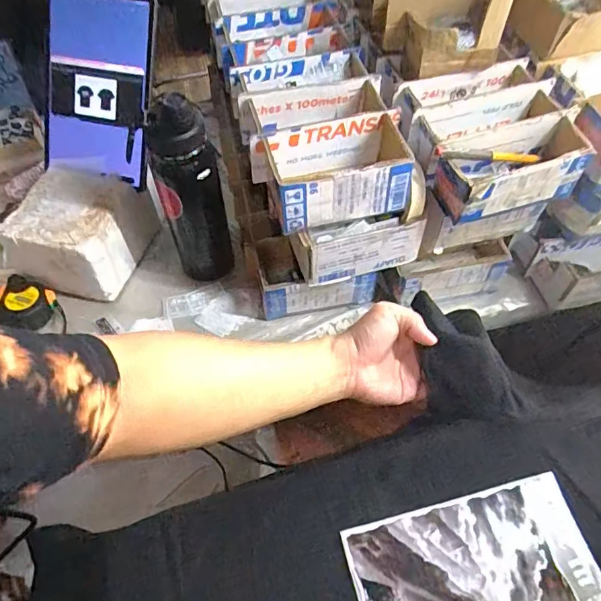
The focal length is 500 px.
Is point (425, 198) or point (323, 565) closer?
point (323, 565)

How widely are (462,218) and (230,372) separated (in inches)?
13.26

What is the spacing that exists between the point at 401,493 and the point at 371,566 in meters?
0.064

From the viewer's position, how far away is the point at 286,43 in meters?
0.703

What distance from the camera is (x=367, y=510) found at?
0.434 m

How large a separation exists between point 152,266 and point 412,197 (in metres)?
0.402

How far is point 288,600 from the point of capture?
40.7 cm

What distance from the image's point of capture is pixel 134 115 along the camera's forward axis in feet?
2.310

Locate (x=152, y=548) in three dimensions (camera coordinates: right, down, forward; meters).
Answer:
(-0.126, 0.211, 0.427)

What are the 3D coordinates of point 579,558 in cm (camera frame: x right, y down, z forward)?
(22.8, 21.1, 41.2)

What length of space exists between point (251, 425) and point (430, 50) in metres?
0.479

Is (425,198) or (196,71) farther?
(196,71)

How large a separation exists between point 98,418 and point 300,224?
332 millimetres

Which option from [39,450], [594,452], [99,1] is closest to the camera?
[39,450]

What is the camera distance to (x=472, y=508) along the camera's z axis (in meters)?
0.434

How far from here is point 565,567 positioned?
40.8 cm

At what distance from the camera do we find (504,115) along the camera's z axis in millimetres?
635

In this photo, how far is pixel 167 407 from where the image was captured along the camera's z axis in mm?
369

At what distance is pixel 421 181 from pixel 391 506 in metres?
0.371

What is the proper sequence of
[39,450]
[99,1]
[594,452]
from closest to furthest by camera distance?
1. [39,450]
2. [594,452]
3. [99,1]

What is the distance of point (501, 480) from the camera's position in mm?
446

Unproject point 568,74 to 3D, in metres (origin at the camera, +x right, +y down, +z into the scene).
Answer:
(0.347, -0.293, 0.653)

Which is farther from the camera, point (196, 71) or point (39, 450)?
point (196, 71)
